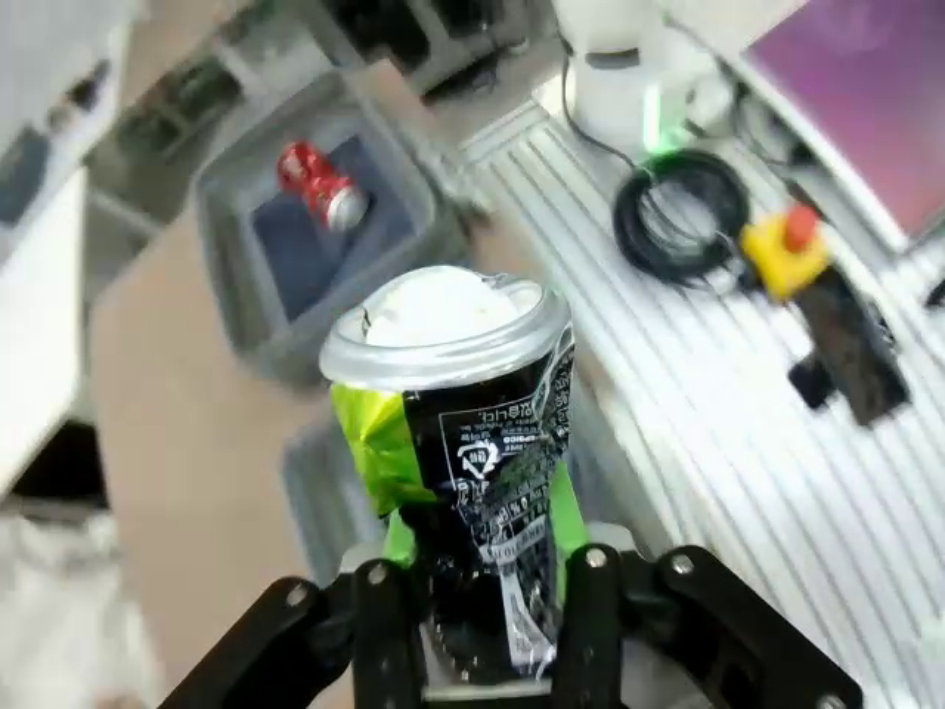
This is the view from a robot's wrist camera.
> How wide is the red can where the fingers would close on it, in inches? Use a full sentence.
The real width of the red can is roughly 1.9 inches.
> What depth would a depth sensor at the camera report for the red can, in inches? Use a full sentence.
The depth of the red can is 20.0 inches.
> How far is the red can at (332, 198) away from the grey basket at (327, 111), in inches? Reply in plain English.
Straight-line distance, the red can at (332, 198) to the grey basket at (327, 111): 5.7 inches.
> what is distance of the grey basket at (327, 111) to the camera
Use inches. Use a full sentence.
The z-distance from the camera to the grey basket at (327, 111) is 22.2 inches.
